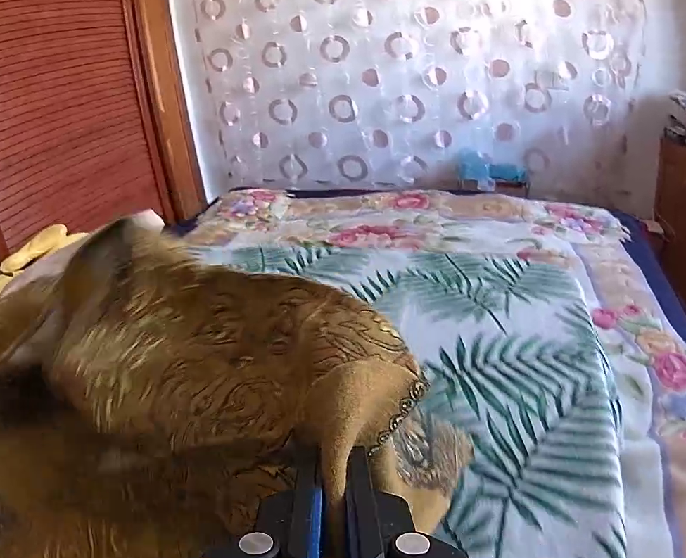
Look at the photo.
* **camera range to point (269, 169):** 2.4 m
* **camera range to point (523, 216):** 1.3 m
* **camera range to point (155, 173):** 1.4 m
